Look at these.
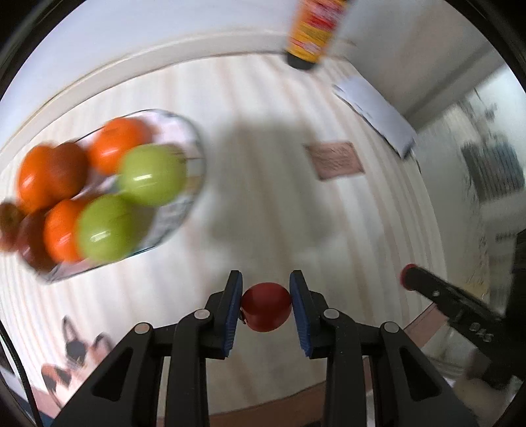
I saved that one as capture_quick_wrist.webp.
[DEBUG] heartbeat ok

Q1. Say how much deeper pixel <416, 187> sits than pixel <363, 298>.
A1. 4.9 cm

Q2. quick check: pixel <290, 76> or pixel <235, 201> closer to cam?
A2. pixel <235, 201>

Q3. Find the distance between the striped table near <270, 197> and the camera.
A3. 20.2 cm

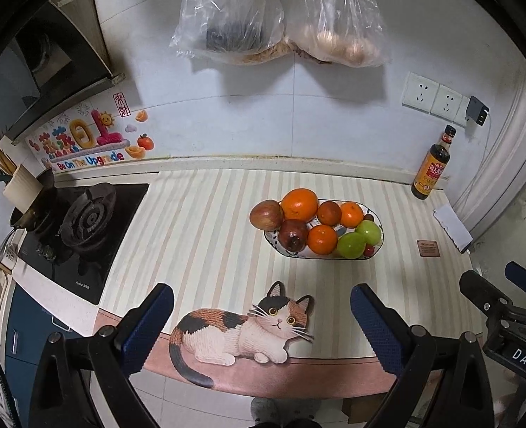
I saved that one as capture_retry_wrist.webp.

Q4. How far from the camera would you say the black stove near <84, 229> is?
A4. 49.3 cm

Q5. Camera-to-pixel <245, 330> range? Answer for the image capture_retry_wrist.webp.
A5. 36.0 cm

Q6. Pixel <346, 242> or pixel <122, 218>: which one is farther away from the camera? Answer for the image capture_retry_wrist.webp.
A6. pixel <122, 218>

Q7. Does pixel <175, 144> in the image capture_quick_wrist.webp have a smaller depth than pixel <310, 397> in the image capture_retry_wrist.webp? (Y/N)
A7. Y

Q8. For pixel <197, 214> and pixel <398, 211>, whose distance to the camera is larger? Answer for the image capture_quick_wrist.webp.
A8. pixel <398, 211>

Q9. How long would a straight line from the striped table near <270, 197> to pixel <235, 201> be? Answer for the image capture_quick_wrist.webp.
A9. 3.5 cm

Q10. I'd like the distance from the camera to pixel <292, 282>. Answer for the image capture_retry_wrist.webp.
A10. 41.6 cm

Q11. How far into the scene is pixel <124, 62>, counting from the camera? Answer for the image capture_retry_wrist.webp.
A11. 35.4 cm

